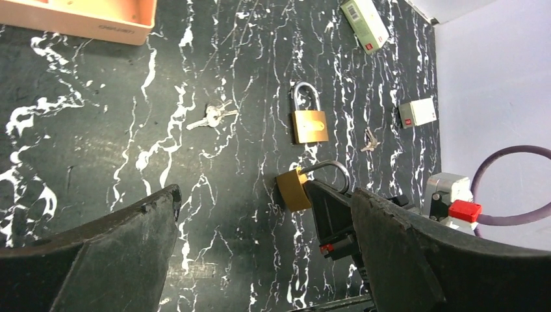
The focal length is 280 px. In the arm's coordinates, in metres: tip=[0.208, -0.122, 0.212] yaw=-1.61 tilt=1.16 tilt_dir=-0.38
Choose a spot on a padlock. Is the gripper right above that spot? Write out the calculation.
Padlock: pixel (308, 119)
Going straight down, the gripper lands at: (155, 198)
Offset right in the image ≈ 0.217 m
Offset up in the image ≈ 0.126 m
Image right, in the arm's axes = (cos(yaw), sin(yaw)) = (cos(-1.61), sin(-1.61)) = (-0.039, -0.999)
Image up, in the arm's axes = (-sin(yaw), cos(yaw)) = (0.999, -0.039)
Move = offset right × image right + offset up × image up = 0.217 × (-0.039, -0.999) + 0.126 × (0.999, -0.039) = (0.117, -0.222) m
Target = tip + move = (0.208, -0.122) + (0.117, -0.222) = (0.325, -0.344) m
Length of the move = √(0.117² + (-0.222)²) = 0.251 m
Lined up (within 0.02 m)? 0.251 ≥ 0.02, so no
